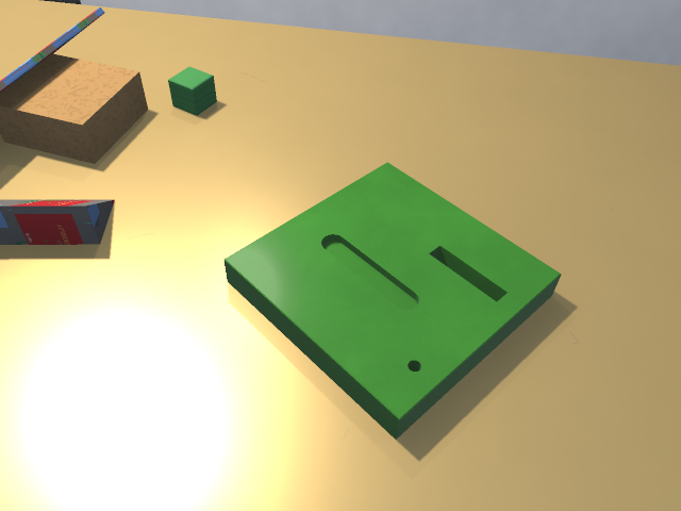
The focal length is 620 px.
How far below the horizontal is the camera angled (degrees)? 46
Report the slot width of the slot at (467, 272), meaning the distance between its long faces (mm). 10
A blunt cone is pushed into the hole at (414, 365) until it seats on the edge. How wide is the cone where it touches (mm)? 7
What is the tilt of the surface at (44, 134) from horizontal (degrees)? 90
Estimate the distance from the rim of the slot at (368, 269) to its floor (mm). 5
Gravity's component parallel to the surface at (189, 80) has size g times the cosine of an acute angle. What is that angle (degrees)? 89
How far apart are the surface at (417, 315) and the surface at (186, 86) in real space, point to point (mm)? 253
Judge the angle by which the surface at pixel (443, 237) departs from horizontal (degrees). 0
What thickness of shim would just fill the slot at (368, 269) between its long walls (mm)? 14
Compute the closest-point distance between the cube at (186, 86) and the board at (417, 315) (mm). 148
